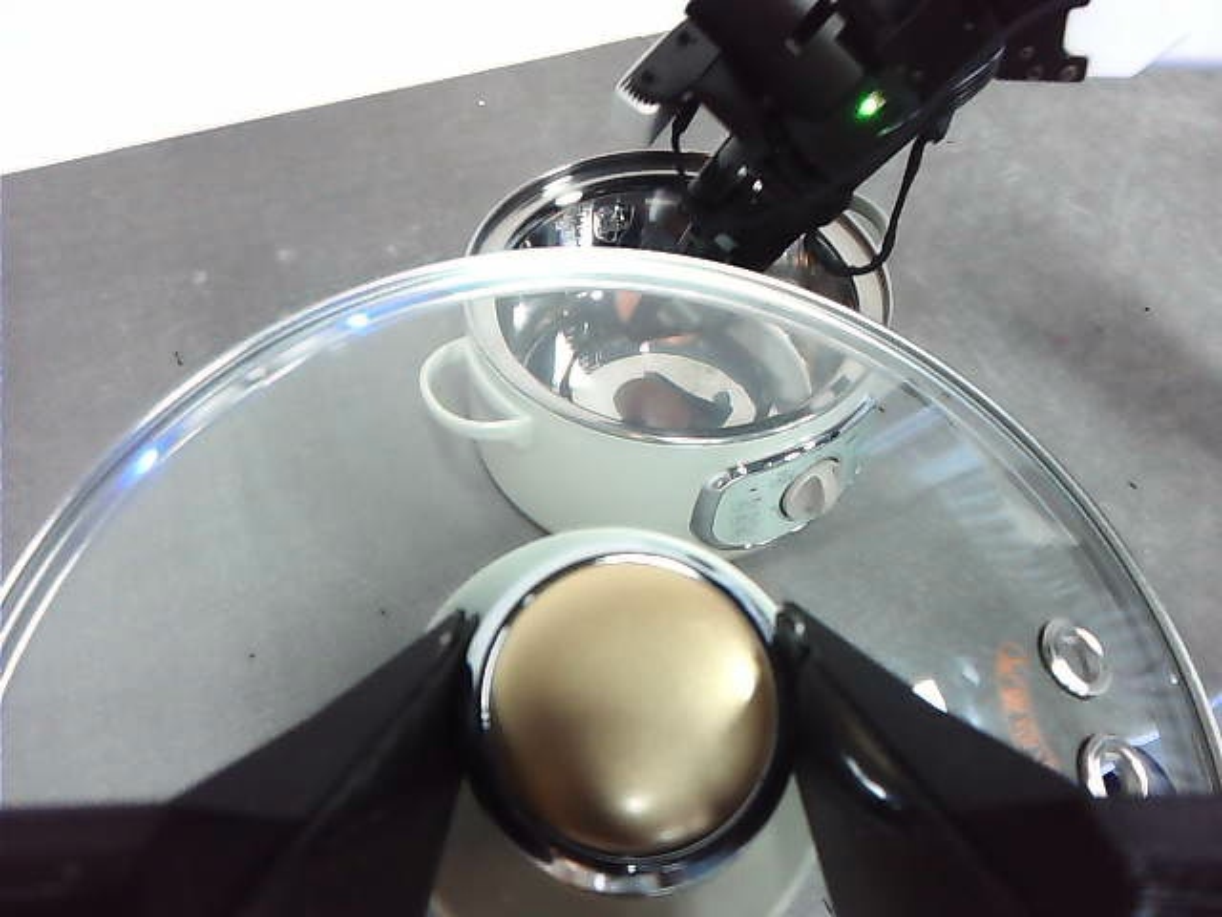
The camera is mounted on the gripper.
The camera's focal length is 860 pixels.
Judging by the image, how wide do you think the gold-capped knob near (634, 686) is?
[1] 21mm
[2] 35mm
[2]
